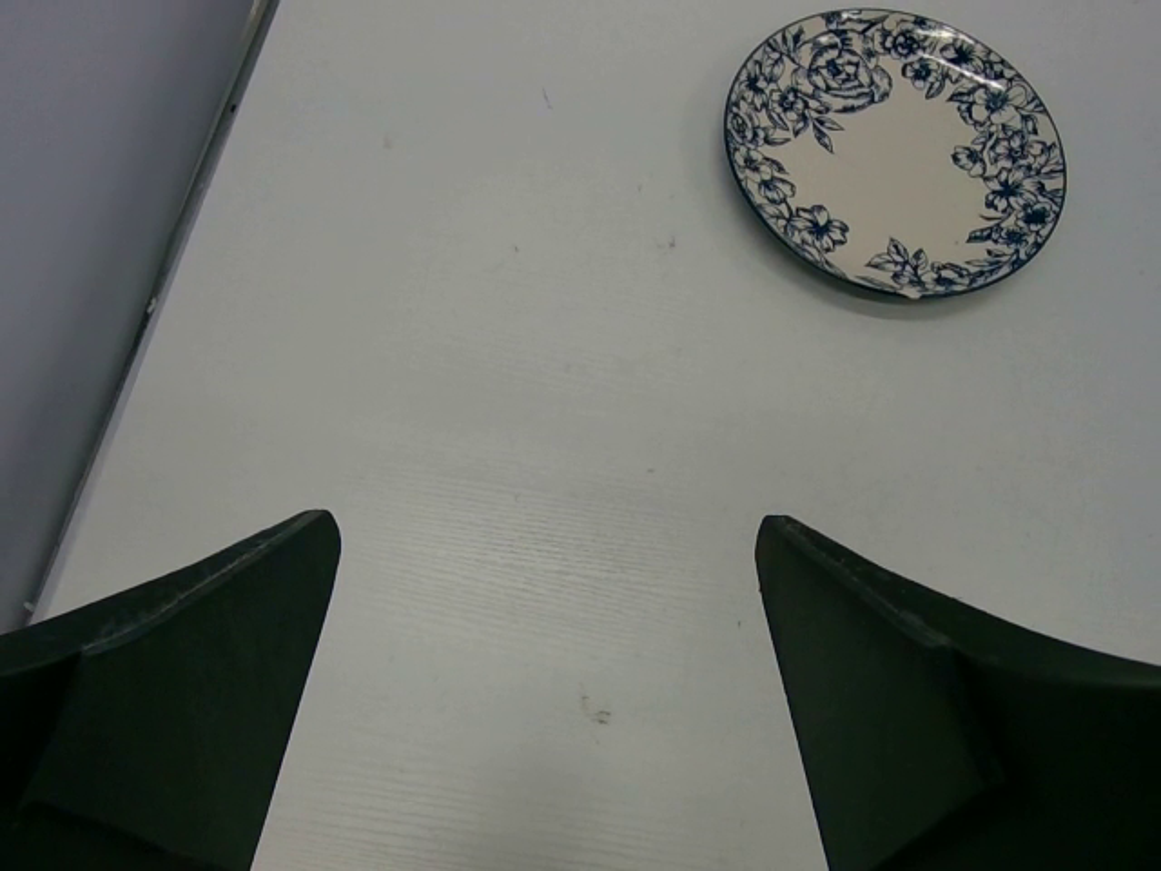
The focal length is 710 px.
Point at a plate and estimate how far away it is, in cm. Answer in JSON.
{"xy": [893, 149], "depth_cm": 45.0}
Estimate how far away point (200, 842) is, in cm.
9.6
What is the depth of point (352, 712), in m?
0.34
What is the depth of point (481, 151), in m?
0.44
